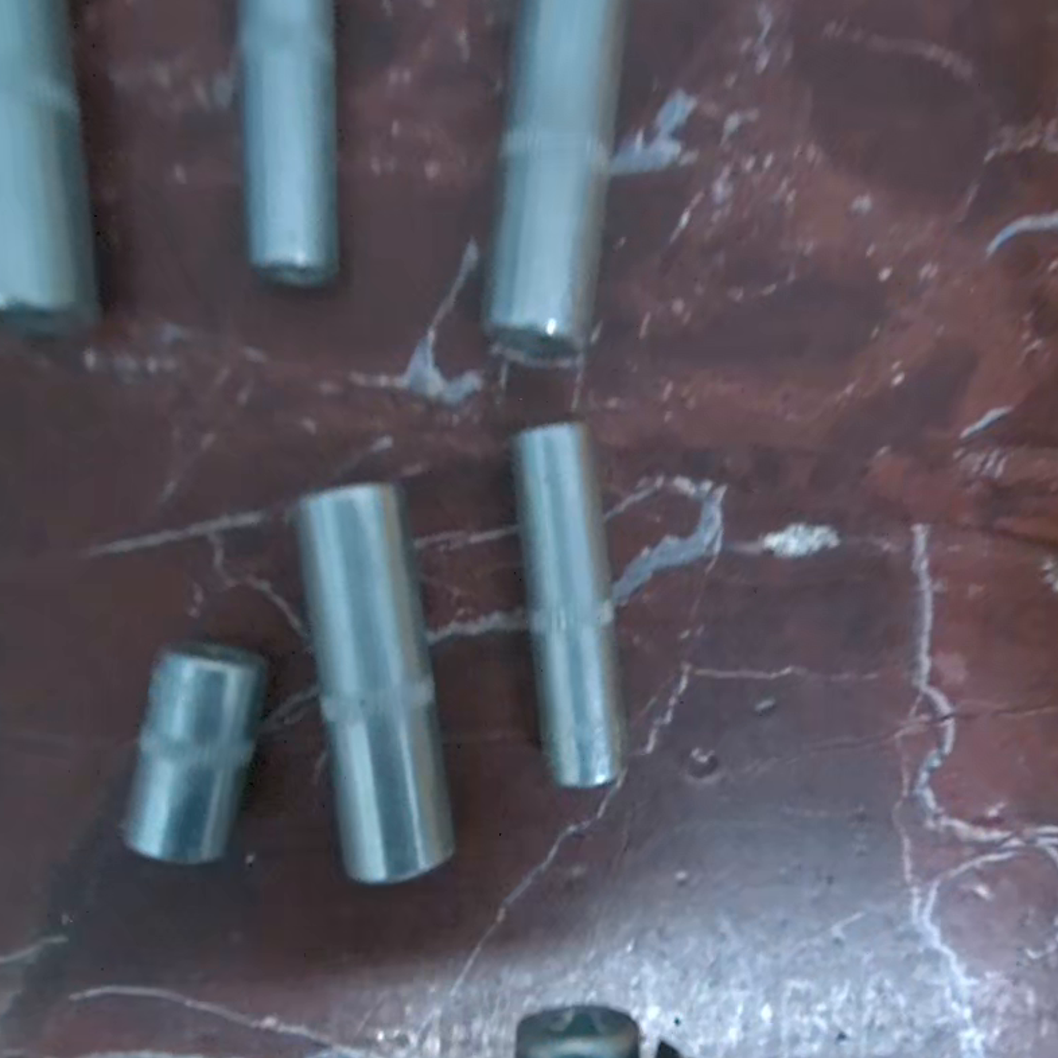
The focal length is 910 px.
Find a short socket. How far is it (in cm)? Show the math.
Location: (545, 252)
Opposite edges: (506, 130), (611, 142)
Size in pixels = √((611 − 506)² + (142 − 130)²) = 106 px
Actual size ≈ 1.3 cm
Depth = focal length × actual size / size in pixels = 910 × 1.3 / 106 = 11.2 cm
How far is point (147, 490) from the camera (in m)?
0.123
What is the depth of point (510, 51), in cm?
12.4
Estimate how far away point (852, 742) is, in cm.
13.8
